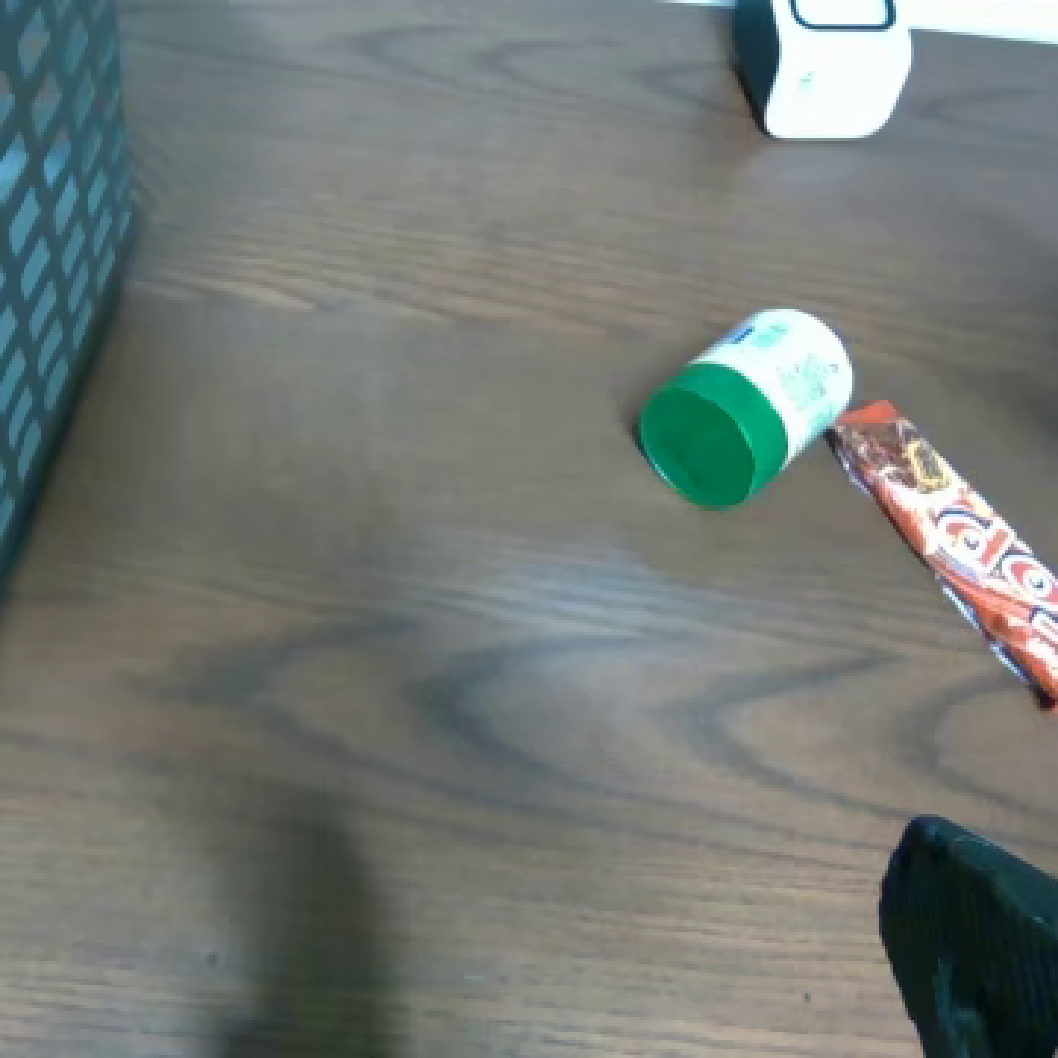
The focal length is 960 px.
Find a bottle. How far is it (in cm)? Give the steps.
Location: (759, 395)
Opposite edges: (666, 477), (833, 332)
Apparent span = √((833 - 666)² + (477 - 332)²) = 221 px
True span ≈ 10.2 cm
Distance from the camera = focal length × true span / apparent span = 960 × 10.2 / 221 = 44.3 cm
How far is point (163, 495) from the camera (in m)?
0.448
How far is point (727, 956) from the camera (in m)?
0.365
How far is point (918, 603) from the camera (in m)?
0.452
